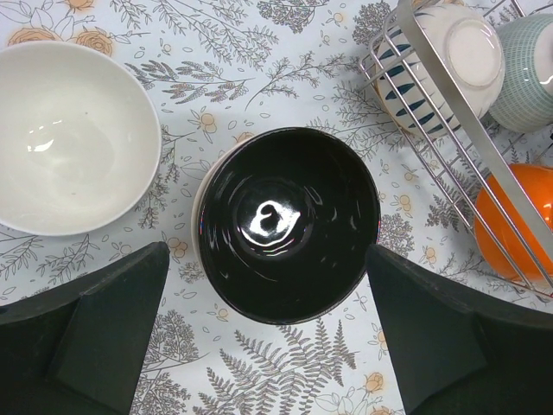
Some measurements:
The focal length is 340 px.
Estimate the camera's range to the point at (442, 161). (Unit: cm) A rough figure will do. Say it as you would aloud. -> Twenty-nine centimetres
Could you estimate how far the white bowl at pixel (65, 138) is from the camera? (Unit: cm) A rough figure will do. Say it as you would aloud. -> Twenty-four centimetres
Now determine: the point at (441, 114) or the point at (341, 345), which is farther from the camera? -> The point at (341, 345)
Where along the depth axis is the black-inside bowl at pixel (289, 223), counting from the camera? (Unit: cm) A rough figure will do. Say it as you would aloud. -> Twenty-four centimetres
Which is more close to camera, the point at (87, 322) or the point at (227, 239)? -> The point at (87, 322)
The point at (531, 148) — depth? (Unit: cm) A rough figure will do. Say it as you would aloud. -> Thirty-eight centimetres
Tell me how far into the scene the point at (417, 191) sits, measured from the camera. (Unit: cm) A rough figure will do. Say it as you would aloud. -> Thirty-four centimetres
What is the distance between the black-inside bowl at pixel (289, 223) and the white bowl at pixel (65, 138), measured point to point? (Unit: cm) A rough figure will do. Say it as you would aloud. -> Seventeen centimetres
